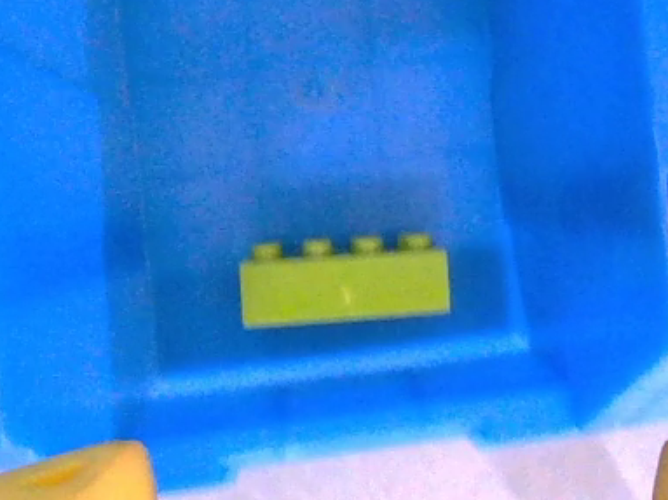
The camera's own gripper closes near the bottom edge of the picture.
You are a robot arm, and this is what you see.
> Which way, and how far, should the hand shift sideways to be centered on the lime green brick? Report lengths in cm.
1.7 to the left
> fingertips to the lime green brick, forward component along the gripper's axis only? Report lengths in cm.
11.4
